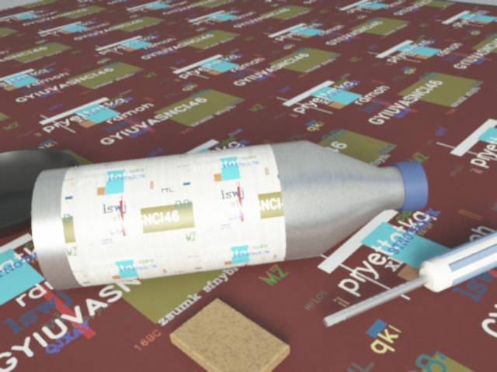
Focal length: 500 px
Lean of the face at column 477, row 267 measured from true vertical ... 22 degrees
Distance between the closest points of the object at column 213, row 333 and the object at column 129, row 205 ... 17 millimetres
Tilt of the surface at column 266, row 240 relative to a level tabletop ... 89 degrees
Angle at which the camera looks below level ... 32 degrees
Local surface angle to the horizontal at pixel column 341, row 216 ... 82 degrees
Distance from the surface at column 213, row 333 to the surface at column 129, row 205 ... 78 millimetres
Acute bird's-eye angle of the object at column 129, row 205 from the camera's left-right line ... 7 degrees
